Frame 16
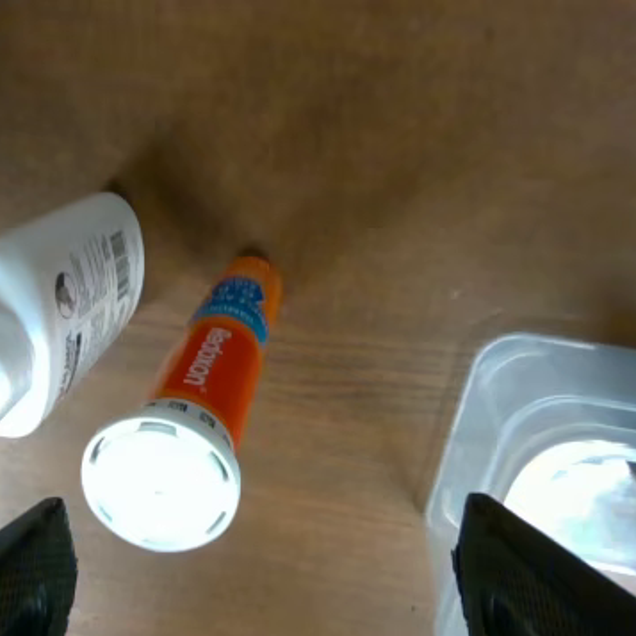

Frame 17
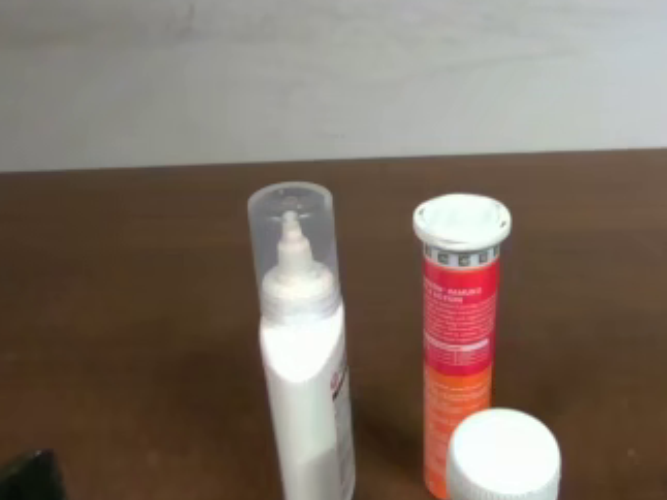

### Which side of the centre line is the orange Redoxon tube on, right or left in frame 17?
Right

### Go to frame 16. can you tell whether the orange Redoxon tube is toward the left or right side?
Left

